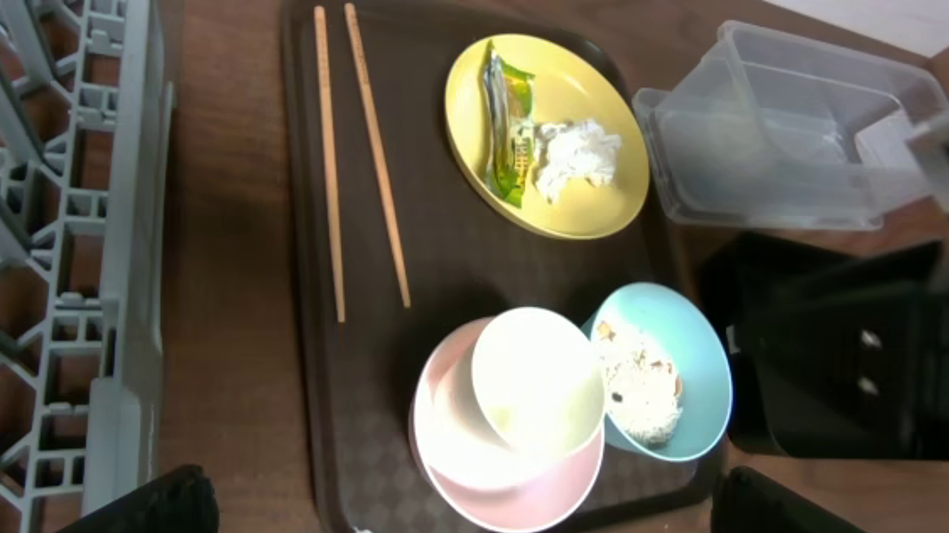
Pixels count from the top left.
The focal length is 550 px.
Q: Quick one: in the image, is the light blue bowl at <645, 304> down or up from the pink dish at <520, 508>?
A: Up
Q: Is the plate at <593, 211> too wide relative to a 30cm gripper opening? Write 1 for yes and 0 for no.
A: 0
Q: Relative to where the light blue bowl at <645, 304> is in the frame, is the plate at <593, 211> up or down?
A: Up
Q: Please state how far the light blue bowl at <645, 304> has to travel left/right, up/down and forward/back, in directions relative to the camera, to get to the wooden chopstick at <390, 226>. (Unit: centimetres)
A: 18.1cm left / 5.1cm up / 3.6cm back
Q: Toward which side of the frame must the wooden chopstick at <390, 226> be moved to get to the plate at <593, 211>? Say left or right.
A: Right
